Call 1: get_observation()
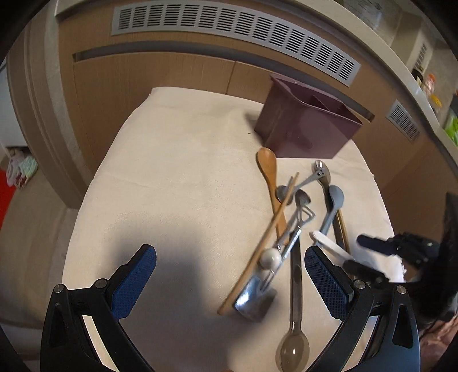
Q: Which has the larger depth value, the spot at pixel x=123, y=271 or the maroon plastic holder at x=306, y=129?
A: the maroon plastic holder at x=306, y=129
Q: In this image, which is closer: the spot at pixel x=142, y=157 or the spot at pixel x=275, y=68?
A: the spot at pixel x=142, y=157
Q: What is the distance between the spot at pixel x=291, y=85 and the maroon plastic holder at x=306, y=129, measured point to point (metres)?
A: 0.08 meters
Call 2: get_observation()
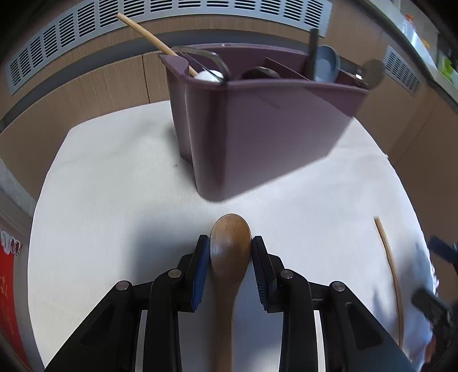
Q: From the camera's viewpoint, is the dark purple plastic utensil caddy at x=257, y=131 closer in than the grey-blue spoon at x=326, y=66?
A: yes
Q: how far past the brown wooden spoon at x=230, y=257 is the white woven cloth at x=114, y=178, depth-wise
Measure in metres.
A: 0.04 meters
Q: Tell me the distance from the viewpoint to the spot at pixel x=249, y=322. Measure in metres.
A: 0.10 meters
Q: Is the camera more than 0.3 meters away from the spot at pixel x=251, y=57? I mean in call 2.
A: no
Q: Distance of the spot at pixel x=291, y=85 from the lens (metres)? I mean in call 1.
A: 0.23 meters
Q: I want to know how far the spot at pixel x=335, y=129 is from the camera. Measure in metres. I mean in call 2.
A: 0.14 meters
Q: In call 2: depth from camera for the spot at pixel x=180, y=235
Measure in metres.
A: 0.13 meters
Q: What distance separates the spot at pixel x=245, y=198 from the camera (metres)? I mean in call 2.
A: 0.15 meters
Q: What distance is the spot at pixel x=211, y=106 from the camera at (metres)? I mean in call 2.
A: 0.07 meters
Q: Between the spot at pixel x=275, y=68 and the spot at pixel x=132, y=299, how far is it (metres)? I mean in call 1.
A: 0.45 meters
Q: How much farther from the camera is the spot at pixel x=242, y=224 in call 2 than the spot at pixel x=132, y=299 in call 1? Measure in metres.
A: 0.06 meters
